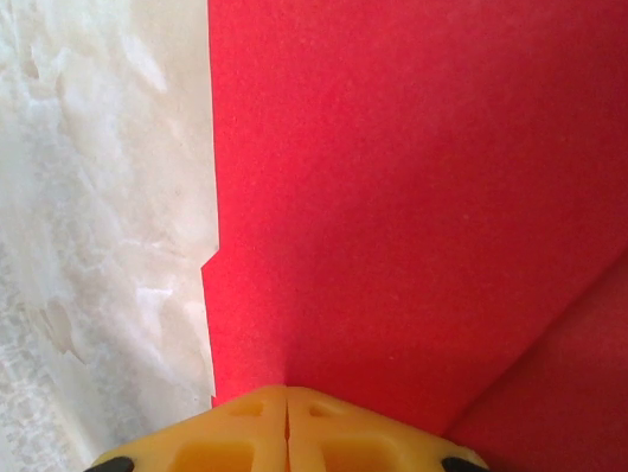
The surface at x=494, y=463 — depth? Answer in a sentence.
The range from the camera to the surface at x=494, y=463 is 6.8 cm.
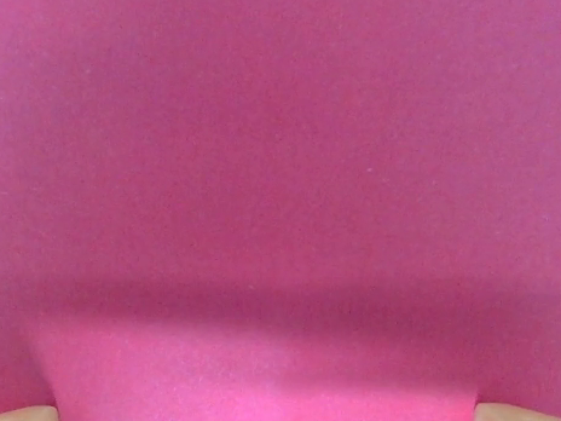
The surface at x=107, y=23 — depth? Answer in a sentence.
The range from the camera to the surface at x=107, y=23 is 6.5 cm.
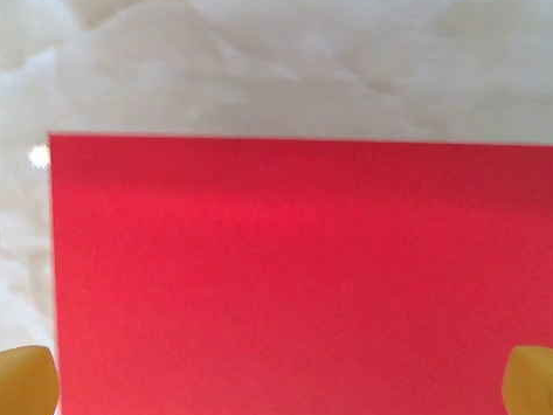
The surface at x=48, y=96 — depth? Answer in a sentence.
The range from the camera to the surface at x=48, y=96 is 13.9 cm.
